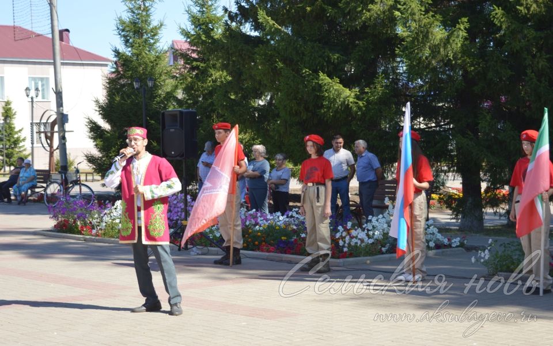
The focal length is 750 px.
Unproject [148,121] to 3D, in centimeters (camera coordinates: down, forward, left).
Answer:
(-173, 2523, 428)

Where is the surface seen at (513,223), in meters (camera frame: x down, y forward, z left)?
(1.15, 17.17, -5.40)

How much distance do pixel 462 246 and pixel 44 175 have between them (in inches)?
681

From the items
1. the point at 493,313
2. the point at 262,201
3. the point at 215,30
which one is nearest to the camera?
the point at 493,313

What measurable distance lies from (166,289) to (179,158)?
597 cm

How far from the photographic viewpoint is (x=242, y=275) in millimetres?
10477

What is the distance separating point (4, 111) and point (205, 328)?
5187 centimetres

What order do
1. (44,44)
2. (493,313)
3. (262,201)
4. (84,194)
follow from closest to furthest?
(493,313) < (262,201) < (84,194) < (44,44)

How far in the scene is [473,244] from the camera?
1353cm

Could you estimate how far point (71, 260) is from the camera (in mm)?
12156

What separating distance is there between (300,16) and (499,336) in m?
11.5

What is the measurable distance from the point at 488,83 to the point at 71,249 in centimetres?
853

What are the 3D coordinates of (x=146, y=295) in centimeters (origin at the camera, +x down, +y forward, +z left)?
(128, 789, 136)

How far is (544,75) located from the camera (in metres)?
14.1

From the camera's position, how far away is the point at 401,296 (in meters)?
8.71

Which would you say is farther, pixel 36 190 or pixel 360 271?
pixel 36 190

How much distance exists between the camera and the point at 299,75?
15758mm

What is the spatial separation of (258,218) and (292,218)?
627 millimetres

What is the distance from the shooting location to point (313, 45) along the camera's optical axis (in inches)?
615

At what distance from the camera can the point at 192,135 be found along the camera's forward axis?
13469 mm

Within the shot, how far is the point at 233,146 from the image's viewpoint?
11.3 metres

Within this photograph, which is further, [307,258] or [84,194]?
[84,194]

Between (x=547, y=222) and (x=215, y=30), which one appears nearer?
(x=547, y=222)
